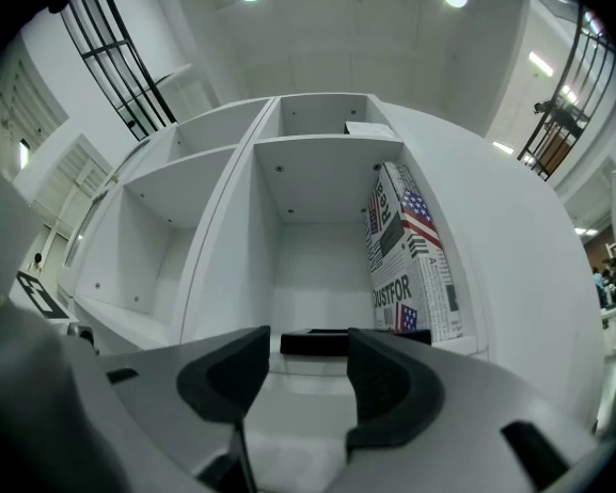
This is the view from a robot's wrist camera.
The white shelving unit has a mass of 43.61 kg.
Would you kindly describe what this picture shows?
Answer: A gripper with dark fingertips is in front of a white shelving unit that holds a newspaper-style printed item with American flags, inside a bright indoor space with railings overhead.
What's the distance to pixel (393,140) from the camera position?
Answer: Roughly 224 mm
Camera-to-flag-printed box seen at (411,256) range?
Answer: Roughly 169 mm
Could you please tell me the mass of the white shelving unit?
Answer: The white shelving unit has a mass of 43.61 kg.
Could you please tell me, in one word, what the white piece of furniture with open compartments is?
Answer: Shelf
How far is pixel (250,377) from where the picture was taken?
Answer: Roughly 67 mm
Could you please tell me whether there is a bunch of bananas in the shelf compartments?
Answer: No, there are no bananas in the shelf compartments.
